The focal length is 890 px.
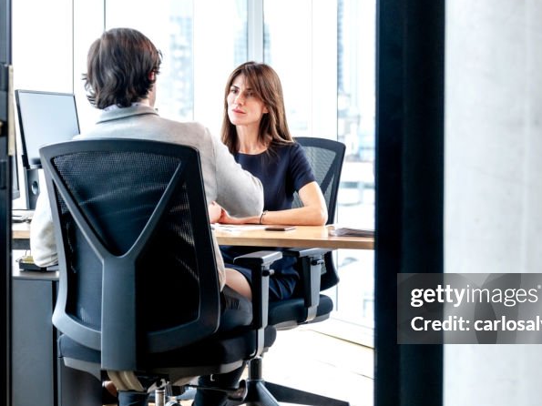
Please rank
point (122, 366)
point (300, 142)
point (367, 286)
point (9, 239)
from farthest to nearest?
point (367, 286)
point (300, 142)
point (122, 366)
point (9, 239)

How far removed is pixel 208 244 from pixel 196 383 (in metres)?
1.55

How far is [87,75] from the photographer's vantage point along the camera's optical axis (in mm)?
2738

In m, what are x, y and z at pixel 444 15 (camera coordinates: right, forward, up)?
(0.32, 1.61, 0.34)

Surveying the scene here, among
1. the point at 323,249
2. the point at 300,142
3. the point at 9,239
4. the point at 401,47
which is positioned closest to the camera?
the point at 401,47

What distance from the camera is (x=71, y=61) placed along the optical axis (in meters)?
4.79

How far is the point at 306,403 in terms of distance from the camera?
3612 millimetres

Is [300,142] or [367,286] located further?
[367,286]

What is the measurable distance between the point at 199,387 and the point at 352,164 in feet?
8.76

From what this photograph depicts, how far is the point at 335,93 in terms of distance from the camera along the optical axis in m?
5.70

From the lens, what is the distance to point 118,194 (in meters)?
2.37

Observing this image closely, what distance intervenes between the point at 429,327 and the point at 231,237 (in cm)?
130

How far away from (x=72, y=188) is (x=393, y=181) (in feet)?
3.54

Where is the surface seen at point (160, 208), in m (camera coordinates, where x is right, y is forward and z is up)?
(-0.28, 2.31, -0.02)

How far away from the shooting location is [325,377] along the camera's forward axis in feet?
14.7

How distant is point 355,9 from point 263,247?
2843 mm

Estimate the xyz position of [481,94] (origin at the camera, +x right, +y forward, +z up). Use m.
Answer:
(0.38, 1.58, 0.19)

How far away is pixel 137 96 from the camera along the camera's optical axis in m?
2.66

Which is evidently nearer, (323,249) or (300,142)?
(323,249)

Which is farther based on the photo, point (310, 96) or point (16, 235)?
point (310, 96)

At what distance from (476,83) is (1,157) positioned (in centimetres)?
98

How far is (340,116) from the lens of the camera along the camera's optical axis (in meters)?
5.68

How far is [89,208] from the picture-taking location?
7.89 feet
